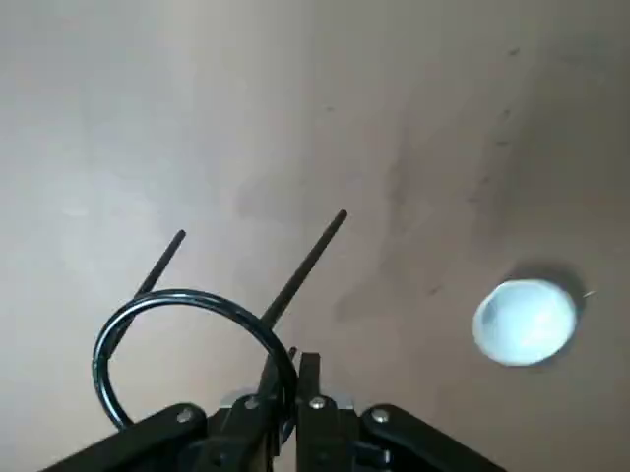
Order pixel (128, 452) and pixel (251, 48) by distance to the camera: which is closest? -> That would be pixel (128, 452).
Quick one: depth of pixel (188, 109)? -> Estimated at 27.0 cm.
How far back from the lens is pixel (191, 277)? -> I'd say 31.0 cm.
